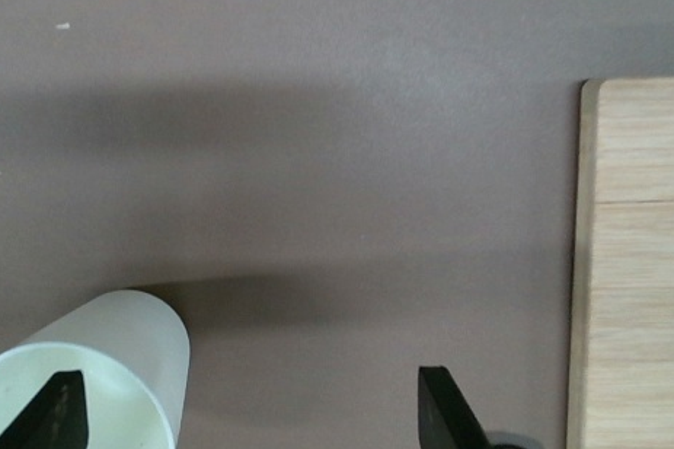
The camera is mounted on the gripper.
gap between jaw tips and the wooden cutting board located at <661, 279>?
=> 18.7 cm
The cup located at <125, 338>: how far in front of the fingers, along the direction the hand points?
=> 4.0 cm
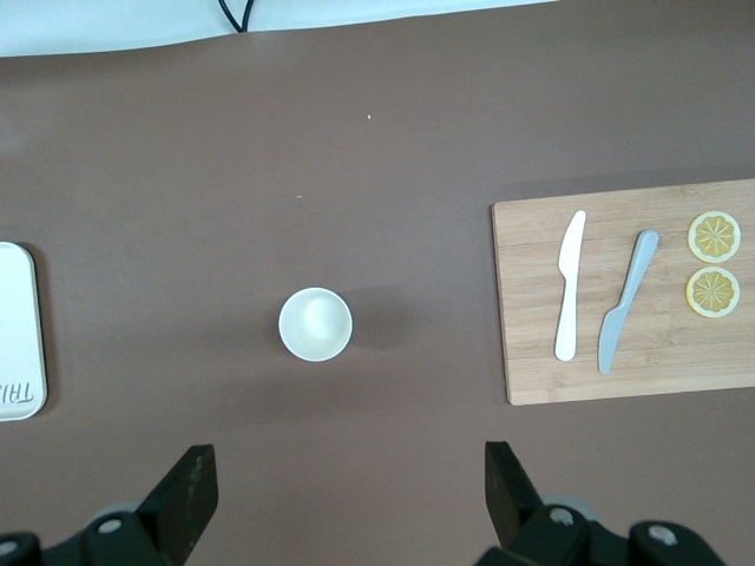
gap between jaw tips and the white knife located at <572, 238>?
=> 44.0 cm
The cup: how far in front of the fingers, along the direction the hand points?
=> 38.8 cm
